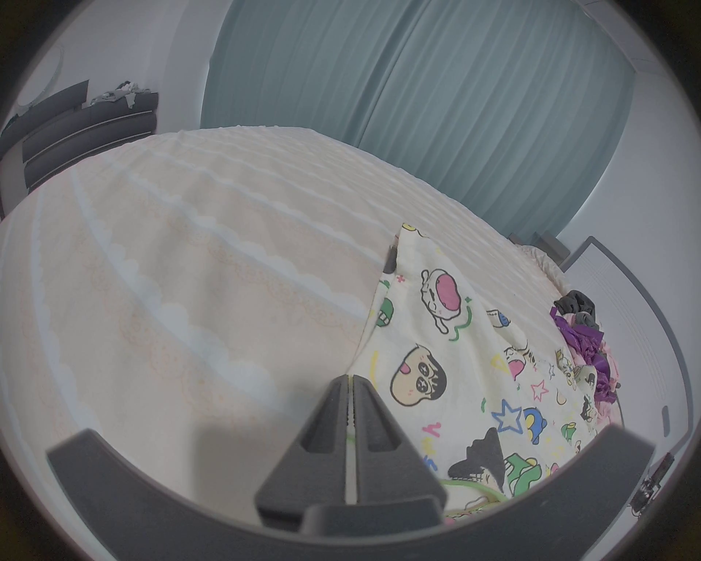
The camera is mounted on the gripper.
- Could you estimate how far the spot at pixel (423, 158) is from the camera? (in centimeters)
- About 105.4 cm
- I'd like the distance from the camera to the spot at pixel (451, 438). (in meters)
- About 0.078 m
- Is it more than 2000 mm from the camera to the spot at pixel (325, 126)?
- No
